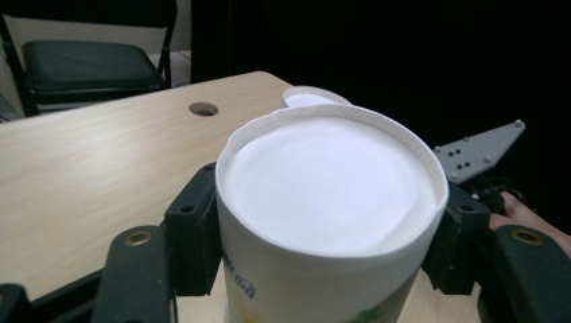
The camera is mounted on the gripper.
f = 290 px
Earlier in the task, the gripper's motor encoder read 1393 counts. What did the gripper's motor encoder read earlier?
1393 counts

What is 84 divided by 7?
84 divided by 7 is 12.

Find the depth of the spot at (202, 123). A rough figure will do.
47 cm

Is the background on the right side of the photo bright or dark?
Very dark

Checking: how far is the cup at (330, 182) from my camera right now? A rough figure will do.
8 cm

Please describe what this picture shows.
A black gripper holds a white paper cup near a table, with a dark chair in the background and part of a person's hand at the right.

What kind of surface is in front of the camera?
It is a light wood-coloured tabletop with a round hole in it.

